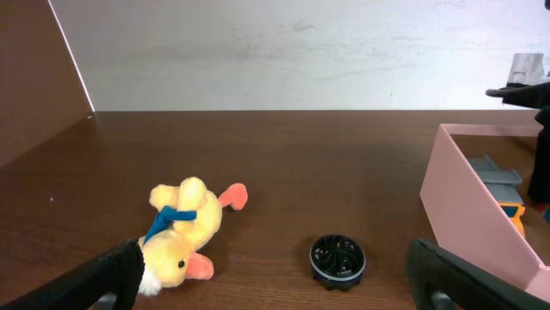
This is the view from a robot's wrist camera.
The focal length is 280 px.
3D distance between the surface at (1, 142) and the surface at (257, 124): 45.9 cm
depth excess of the surface at (273, 86) over the surface at (82, 236): 26.9 cm
the surface at (387, 217) camera depth: 33.6 cm
the surface at (273, 86) distance from the surface at (82, 236): 43.2 cm
Euclidean the surface at (348, 127)–the surface at (387, 217): 23.9 cm
